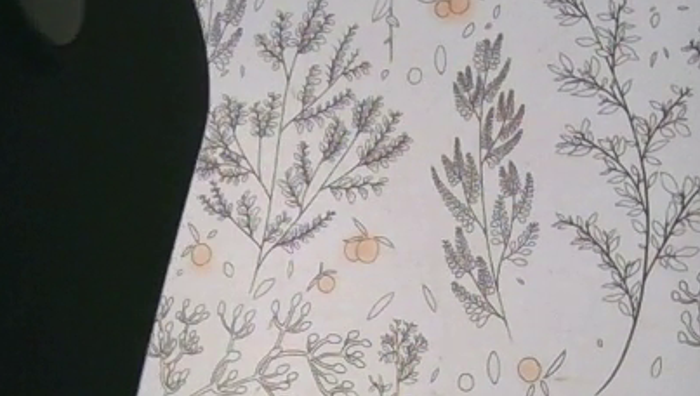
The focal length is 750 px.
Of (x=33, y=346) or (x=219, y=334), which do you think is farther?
(x=219, y=334)

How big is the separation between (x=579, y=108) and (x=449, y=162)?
0.050 meters

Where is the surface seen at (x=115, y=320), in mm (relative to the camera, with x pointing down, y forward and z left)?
(10, 61, 19)

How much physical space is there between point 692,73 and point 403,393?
0.151 m

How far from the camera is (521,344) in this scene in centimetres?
26.1

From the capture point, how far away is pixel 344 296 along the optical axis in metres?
0.283

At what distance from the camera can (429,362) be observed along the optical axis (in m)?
0.269

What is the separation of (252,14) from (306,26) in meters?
0.025

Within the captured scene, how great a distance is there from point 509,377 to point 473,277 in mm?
38

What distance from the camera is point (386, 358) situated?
0.274m

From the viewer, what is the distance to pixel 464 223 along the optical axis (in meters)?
0.275

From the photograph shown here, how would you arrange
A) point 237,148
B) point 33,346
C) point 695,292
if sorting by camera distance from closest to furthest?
point 33,346, point 695,292, point 237,148

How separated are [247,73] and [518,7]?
110 millimetres

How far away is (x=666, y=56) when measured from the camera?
0.265 m

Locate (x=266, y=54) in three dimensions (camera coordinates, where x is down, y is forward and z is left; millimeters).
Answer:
(-58, 310, 34)

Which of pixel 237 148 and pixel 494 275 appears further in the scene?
pixel 237 148

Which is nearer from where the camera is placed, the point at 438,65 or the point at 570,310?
the point at 570,310

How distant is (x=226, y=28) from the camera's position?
0.317 m

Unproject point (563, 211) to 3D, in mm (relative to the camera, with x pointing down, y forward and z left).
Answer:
(5, 265, -76)

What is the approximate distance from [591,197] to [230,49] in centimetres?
15.7

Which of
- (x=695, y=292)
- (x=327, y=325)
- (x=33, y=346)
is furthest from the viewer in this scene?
(x=327, y=325)

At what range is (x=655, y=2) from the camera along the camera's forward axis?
269 millimetres

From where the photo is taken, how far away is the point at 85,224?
5.8 centimetres
